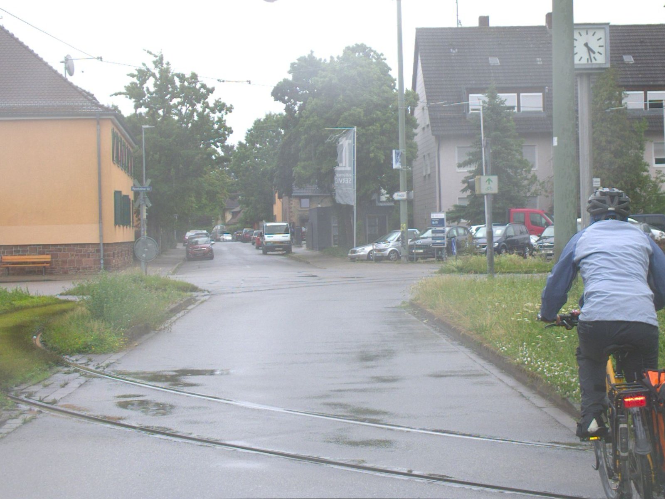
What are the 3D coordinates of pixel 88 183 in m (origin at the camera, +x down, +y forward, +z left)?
(-2.76, 60.22, 10.32)

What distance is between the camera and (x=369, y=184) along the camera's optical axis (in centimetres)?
7820

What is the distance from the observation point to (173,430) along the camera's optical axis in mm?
11274

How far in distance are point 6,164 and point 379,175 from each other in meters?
24.6

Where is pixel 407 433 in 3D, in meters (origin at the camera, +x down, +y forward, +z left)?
(1.35, 10.57, -0.56)

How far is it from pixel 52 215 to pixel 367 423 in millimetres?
50466

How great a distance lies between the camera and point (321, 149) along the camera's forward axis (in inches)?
3116

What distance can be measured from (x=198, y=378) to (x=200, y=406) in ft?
7.66

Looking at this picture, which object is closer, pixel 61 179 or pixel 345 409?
pixel 345 409

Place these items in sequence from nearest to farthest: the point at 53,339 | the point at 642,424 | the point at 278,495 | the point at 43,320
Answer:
the point at 642,424
the point at 278,495
the point at 53,339
the point at 43,320

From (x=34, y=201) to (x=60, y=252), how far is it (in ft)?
7.84

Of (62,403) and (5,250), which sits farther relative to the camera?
(5,250)

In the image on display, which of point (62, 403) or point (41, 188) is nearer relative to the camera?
point (62, 403)

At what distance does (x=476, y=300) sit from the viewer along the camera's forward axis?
78.2 feet

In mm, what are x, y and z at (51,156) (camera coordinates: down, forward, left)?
(-3900, 60055, 11865)

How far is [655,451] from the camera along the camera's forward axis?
19.5ft

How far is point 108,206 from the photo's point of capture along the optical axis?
60312 mm

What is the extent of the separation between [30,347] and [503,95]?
198 ft

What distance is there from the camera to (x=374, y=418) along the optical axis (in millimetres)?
11705

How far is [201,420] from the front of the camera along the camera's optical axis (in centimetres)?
1166

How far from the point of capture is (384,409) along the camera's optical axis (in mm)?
12056

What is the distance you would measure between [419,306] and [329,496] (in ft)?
70.2

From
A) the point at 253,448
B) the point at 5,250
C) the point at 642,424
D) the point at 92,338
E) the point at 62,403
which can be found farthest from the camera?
the point at 5,250
